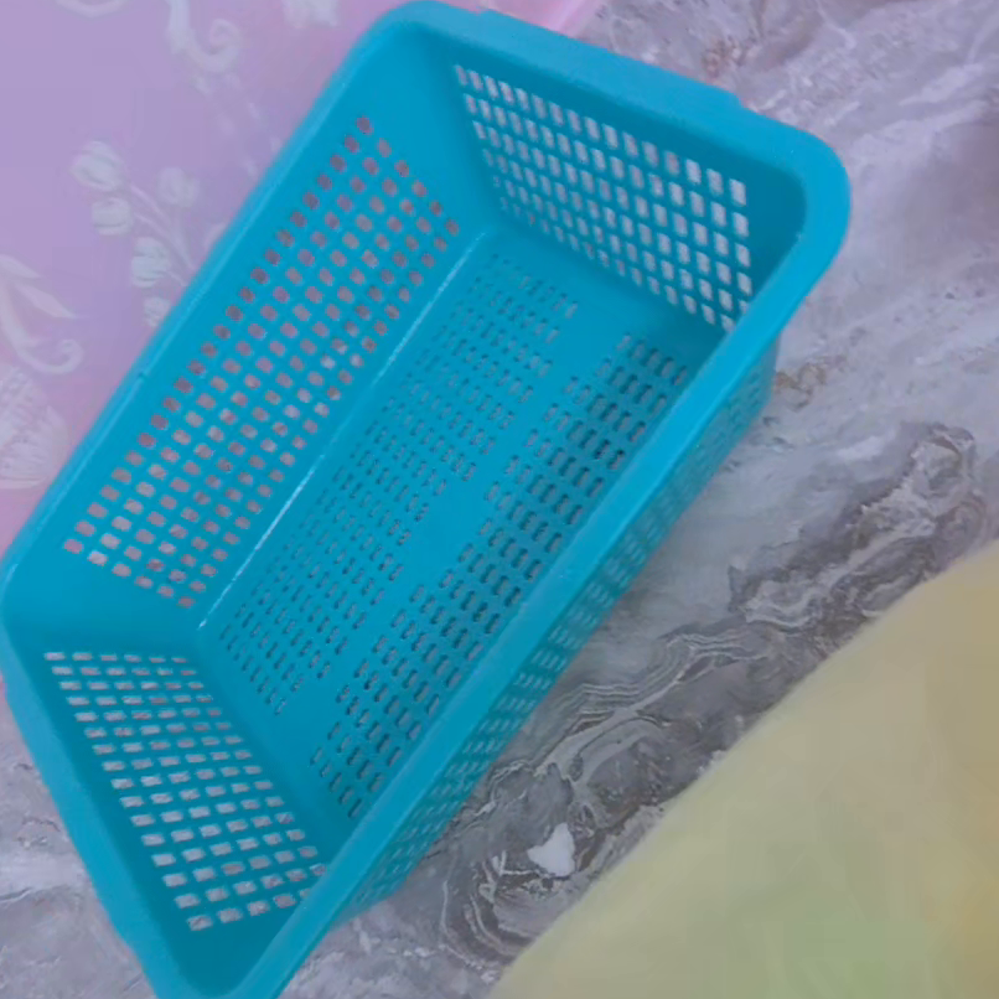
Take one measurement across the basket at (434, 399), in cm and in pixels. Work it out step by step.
Physical span: about 35.8 cm
Edges: (92, 879), (667, 75)
Span in pixels = sqrt((667 - 92)^2 + (879 - 75)^2) = 988 px
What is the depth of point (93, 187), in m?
0.421
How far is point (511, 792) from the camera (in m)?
0.369
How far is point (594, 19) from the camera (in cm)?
47.2
